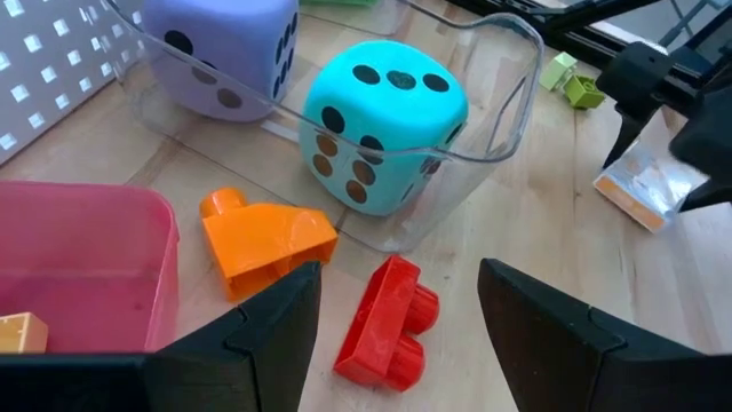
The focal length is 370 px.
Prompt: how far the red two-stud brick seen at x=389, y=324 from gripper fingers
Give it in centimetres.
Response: Roughly 8 cm.

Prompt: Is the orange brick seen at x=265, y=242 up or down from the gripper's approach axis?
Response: In the gripper frame, pointing straight at the orange brick seen at x=265, y=242 requires the gripper to move down.

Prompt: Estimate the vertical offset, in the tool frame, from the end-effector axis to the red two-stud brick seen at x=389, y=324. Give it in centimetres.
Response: In the tool frame, the vertical correction needed to align with the red two-stud brick seen at x=389, y=324 is 6 cm down.

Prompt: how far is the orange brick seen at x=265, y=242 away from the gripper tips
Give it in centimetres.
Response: The gap is 11 cm.

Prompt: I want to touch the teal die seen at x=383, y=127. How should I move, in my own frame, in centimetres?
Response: Should be 0 cm left, 3 cm up and 10 cm forward.

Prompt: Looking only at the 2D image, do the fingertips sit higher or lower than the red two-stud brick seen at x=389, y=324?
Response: In the 2D image, the fingertips appear higher than the red two-stud brick seen at x=389, y=324.

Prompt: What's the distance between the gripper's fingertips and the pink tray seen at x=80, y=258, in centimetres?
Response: Close to 17 cm.

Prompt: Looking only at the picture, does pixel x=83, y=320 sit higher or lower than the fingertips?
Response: Pixel x=83, y=320 is lower in the picture.

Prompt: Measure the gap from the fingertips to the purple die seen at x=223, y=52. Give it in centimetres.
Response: Distance is 19 cm.

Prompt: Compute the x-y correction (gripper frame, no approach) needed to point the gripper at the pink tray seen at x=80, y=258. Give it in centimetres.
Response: The in-plane displacement from the gripper axis to the pink tray seen at x=80, y=258 amounts to 15 cm left and 3 cm down.

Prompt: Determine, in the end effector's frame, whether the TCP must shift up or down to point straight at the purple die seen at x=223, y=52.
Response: To aim directly at the purple die seen at x=223, y=52, the end effector must shift, in its own frame, up.

